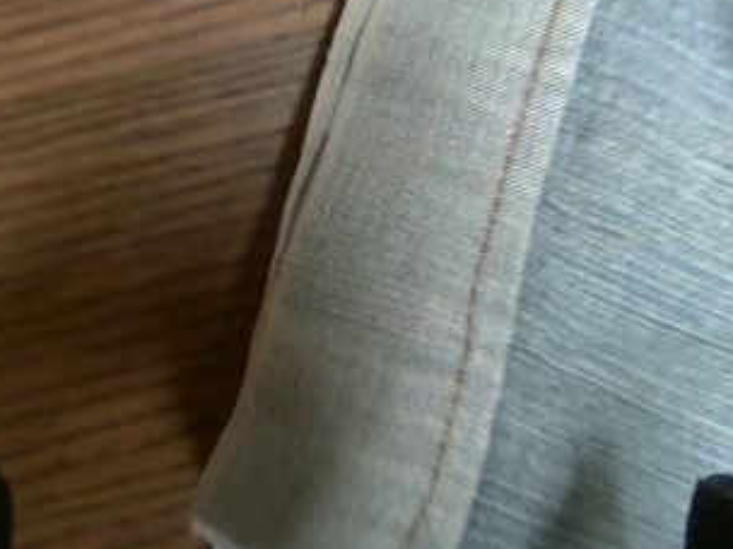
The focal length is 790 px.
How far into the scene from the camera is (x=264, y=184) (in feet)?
0.475

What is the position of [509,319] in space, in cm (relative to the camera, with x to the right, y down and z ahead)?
(2.6, 0.8, 14.5)

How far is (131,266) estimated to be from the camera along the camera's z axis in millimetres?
144

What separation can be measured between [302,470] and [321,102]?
6.7cm

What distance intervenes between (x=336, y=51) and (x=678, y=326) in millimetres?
83

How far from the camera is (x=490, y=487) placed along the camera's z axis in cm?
14.8

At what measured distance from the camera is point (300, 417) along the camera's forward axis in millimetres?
142

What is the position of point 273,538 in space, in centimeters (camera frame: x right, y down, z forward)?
(-1.7, 4.7, 14.3)

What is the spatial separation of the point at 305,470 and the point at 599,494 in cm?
5.6

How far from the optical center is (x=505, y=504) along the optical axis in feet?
0.487

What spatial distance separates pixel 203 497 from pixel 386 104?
3.14 inches

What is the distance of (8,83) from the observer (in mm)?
141

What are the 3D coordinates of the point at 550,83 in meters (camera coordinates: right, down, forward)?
(0.034, -0.036, 0.145)

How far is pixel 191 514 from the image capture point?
0.146 m

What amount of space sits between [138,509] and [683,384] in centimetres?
10.5

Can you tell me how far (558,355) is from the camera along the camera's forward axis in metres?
0.149

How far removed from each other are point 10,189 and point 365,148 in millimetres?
65

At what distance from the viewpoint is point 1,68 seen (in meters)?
0.140
